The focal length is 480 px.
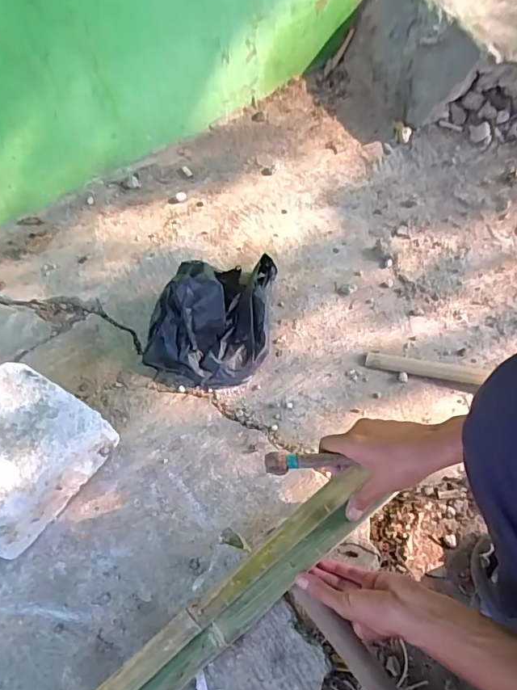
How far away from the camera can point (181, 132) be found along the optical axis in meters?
1.060

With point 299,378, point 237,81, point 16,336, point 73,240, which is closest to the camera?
point 299,378

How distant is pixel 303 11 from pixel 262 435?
2.601ft

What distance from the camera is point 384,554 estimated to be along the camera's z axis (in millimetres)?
596

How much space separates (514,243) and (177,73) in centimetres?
67.4

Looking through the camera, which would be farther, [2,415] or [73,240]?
[73,240]

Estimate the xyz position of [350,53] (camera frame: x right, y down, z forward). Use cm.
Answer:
(17.8, -52.4, 110.4)

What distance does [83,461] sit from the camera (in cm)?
65.4

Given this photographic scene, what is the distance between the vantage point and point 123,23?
0.902m

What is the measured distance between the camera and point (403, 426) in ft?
1.682

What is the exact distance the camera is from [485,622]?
38.2 cm

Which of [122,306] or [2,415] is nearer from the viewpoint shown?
[2,415]

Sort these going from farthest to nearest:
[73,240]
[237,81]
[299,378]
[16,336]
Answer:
[237,81], [73,240], [16,336], [299,378]

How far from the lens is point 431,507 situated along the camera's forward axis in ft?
2.099

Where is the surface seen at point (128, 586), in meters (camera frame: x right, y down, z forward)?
(-0.180, 0.342, 0.587)

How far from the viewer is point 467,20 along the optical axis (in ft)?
3.283

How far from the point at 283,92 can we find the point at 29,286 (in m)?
0.638

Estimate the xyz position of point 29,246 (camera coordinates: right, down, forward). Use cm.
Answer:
(-42.7, -15.1, 94.7)

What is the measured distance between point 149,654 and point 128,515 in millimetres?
214

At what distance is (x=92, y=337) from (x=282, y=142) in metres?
0.540

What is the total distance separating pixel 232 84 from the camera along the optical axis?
3.475 ft

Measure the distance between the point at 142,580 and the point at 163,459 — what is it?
0.180m
